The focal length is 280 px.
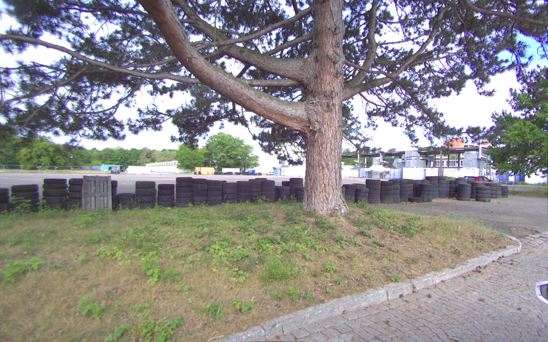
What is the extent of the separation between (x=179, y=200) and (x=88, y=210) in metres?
3.36

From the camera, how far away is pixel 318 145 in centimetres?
667

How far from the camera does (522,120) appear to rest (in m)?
20.9

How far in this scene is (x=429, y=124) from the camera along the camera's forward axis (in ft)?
34.4

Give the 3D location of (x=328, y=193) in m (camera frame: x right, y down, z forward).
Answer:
(1.24, 0.47, 6.70)

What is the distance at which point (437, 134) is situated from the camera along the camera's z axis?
37.1 ft

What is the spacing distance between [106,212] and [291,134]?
6699 millimetres

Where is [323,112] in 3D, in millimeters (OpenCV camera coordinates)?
(1114, -1366, 6574)

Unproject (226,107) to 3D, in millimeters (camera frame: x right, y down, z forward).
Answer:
(-1830, -2344, 10428)

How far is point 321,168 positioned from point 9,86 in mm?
7417

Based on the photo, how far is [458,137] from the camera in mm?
10817

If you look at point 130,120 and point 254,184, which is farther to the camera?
point 254,184

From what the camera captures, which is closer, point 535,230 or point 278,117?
point 278,117

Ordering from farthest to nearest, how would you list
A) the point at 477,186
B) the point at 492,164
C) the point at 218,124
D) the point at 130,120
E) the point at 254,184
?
the point at 492,164 → the point at 477,186 → the point at 254,184 → the point at 218,124 → the point at 130,120

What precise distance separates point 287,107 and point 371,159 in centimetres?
7726

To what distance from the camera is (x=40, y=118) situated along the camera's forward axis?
21.7 ft

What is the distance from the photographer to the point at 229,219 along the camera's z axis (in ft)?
22.1

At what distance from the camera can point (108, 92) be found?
9.17 meters

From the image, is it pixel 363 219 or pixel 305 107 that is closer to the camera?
pixel 363 219

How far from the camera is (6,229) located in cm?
519

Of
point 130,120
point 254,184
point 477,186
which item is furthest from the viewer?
point 477,186

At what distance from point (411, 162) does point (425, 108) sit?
6198 cm

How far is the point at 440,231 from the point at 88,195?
388 inches
